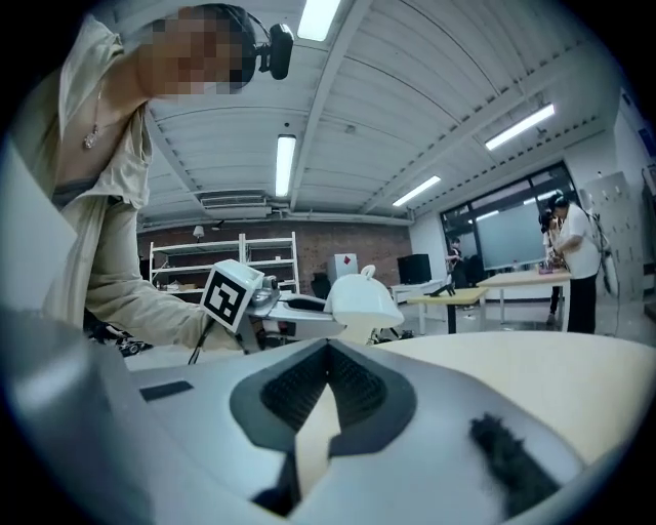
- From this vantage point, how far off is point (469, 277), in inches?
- 120.6 in
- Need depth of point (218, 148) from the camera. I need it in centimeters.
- 159.8 cm
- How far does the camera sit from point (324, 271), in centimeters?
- 379.5 cm
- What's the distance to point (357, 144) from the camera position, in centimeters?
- 196.0 cm
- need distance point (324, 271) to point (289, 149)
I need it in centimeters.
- 274.6 cm
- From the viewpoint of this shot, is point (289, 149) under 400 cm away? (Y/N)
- Y
